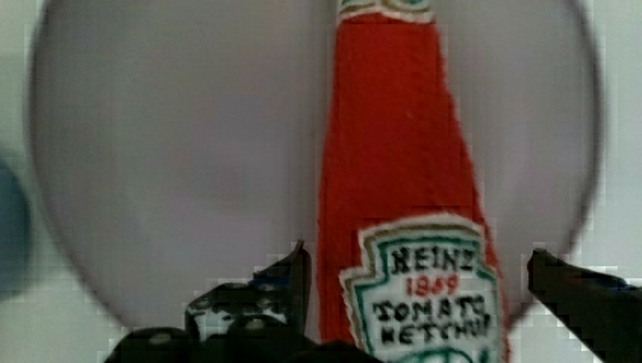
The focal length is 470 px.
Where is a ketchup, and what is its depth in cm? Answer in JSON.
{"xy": [402, 165], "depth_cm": 17.9}
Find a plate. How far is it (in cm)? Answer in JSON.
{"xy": [174, 152], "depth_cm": 21.9}
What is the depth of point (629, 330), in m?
0.117
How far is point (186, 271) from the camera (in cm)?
21.8
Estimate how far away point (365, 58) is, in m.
0.187
